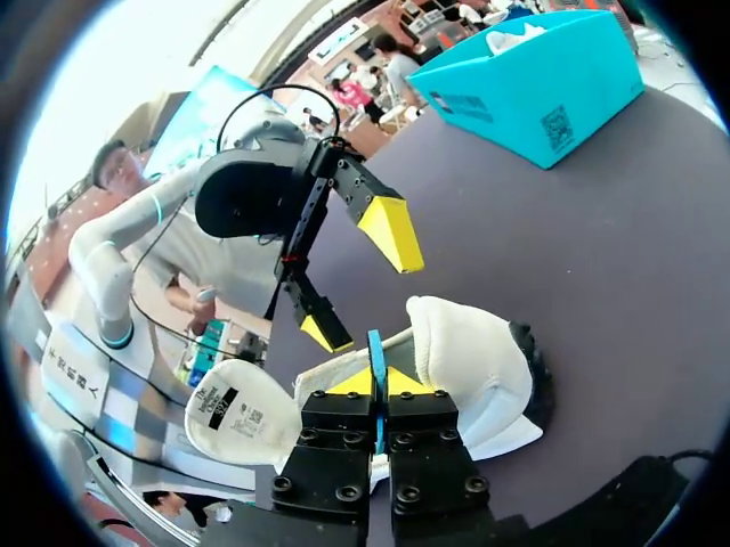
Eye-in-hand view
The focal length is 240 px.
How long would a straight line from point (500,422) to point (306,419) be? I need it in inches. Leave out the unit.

3.6

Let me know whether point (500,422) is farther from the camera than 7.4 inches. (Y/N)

N

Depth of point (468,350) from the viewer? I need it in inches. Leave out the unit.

3.5

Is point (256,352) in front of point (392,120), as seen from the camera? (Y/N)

Y

